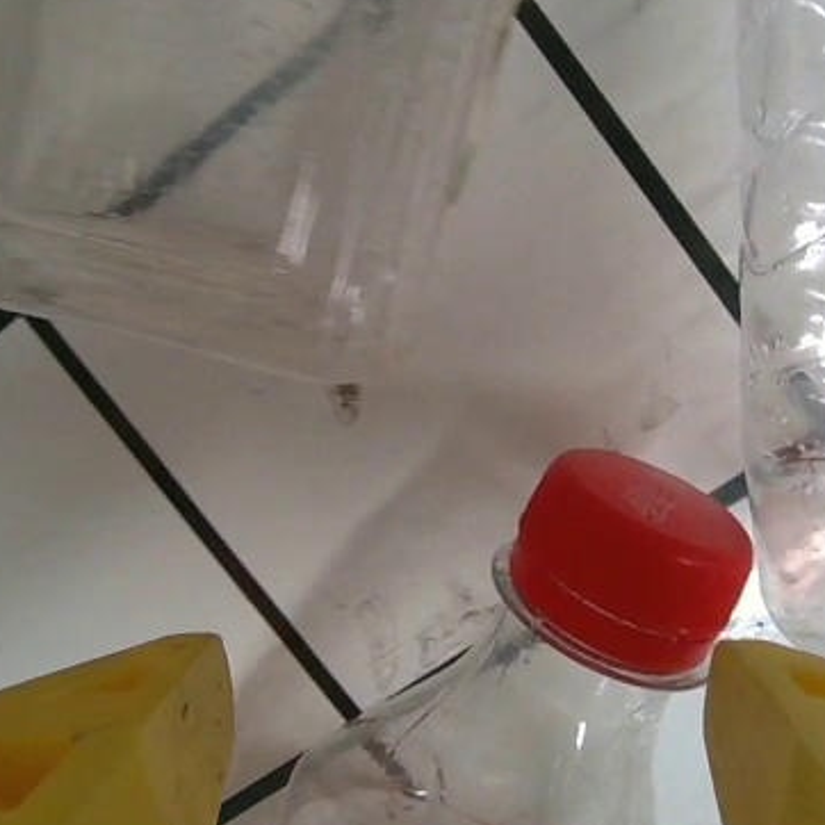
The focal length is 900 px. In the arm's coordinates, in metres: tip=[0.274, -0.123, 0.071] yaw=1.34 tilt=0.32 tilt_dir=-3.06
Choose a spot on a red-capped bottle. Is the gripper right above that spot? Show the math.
Red-capped bottle: pixel (630, 566)
Going straight down, the gripper lands at: (501, 492)
Error right in the image ≈ 0.018 m
Error up in the image ≈ 0.007 m (as if seen from straight overhead; perspective puts the point's pixel below the landing spot)
Image right, in the arm's axes = (cos(yaw), sin(yaw)) = (cos(1.34), sin(1.34)) = (0.229, 0.973)
Image up, in the arm's axes = (-sin(yaw), cos(yaw)) = (-0.973, 0.229)
Move = error right × image right + error up × image up = 0.018 × (0.229, 0.973) + 0.007 × (-0.973, 0.229) = (-0.003, 0.019) m
Target = tip + move = (0.274, -0.123) + (-0.003, 0.019) = (0.271, -0.104) m
Distance to move = √((-0.003)² + 0.019²) = 0.019 m
Lined up (within 0.02 m)? 0.019 < 0.02, so yes
